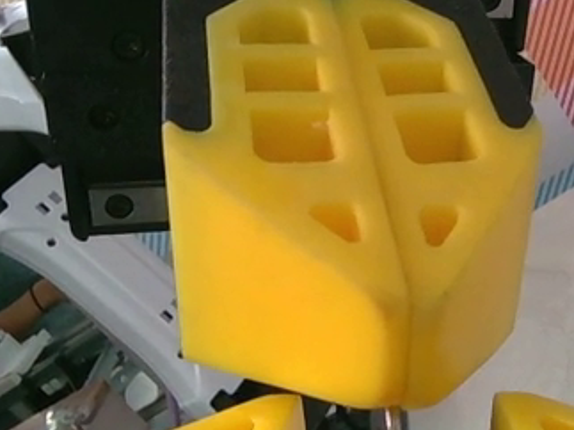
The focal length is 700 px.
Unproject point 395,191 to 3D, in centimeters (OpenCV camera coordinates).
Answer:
(1.3, -0.3, 8.3)

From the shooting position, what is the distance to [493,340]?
8.8 cm

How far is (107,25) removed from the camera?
0.437ft

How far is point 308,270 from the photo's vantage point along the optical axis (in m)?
0.08

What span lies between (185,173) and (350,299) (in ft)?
0.08

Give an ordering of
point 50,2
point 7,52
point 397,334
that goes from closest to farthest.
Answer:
point 397,334 → point 50,2 → point 7,52

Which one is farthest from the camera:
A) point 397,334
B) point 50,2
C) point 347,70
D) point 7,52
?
point 7,52

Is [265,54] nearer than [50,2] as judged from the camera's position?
Yes

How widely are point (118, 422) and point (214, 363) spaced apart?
2.699 ft

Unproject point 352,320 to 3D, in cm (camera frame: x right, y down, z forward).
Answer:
(0.7, 1.1, 7.5)

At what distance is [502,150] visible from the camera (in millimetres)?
88

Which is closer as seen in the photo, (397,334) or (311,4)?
(397,334)

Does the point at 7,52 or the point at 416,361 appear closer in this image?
the point at 416,361

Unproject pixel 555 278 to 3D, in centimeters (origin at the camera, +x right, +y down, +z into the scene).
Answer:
(23.4, 5.6, 59.0)

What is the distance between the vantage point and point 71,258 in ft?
1.50

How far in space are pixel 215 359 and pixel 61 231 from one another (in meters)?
0.39

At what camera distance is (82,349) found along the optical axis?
143.7 cm

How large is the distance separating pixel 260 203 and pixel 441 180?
23 millimetres

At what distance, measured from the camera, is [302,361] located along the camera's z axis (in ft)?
0.27

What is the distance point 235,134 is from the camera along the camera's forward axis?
0.286 ft

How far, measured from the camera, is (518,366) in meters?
0.54

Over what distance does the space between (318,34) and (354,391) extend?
0.05 meters
